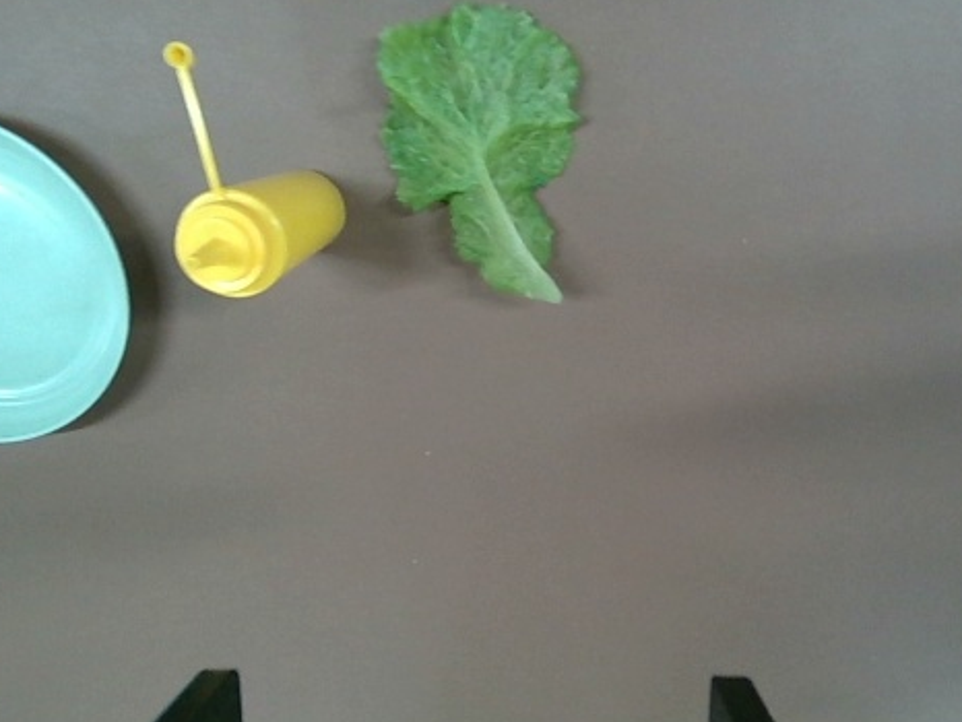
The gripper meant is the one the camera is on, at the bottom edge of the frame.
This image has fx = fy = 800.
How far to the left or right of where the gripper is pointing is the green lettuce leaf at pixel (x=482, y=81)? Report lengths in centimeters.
1.6 centimeters left
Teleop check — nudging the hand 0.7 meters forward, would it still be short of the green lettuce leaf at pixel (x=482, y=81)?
No
